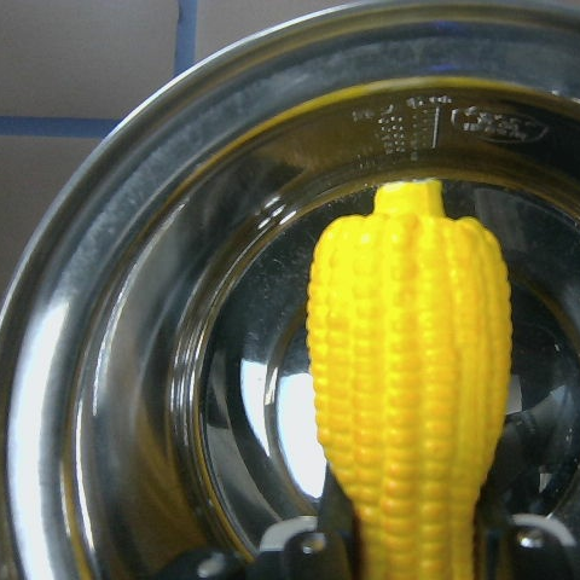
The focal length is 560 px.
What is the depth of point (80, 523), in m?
0.159
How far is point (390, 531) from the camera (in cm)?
13.4
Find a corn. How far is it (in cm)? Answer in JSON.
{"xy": [411, 319], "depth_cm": 13.3}
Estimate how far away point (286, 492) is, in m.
0.232
